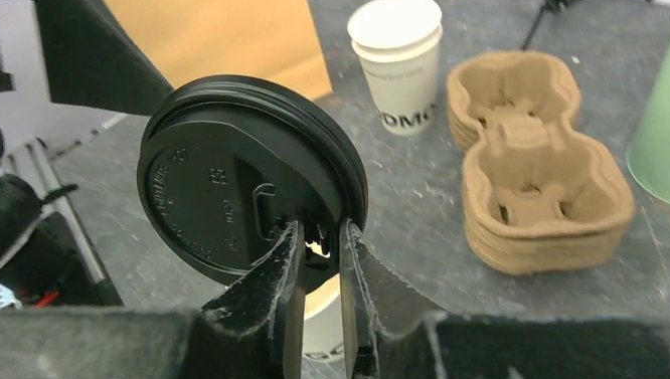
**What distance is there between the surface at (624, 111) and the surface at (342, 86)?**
~32.1 cm.

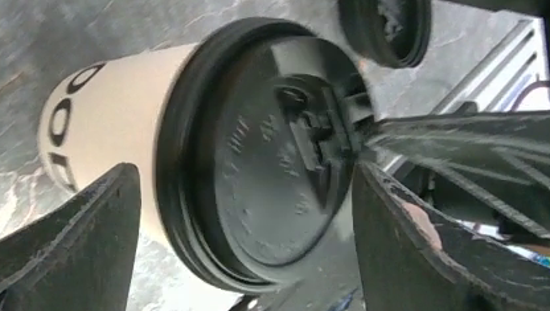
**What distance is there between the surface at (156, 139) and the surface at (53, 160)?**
~8.9 cm.

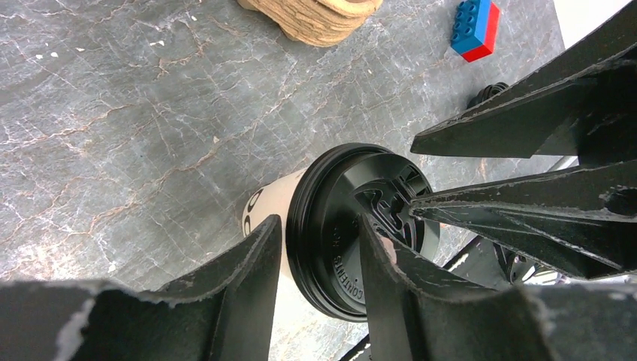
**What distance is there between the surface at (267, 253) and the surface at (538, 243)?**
~11.8 cm.

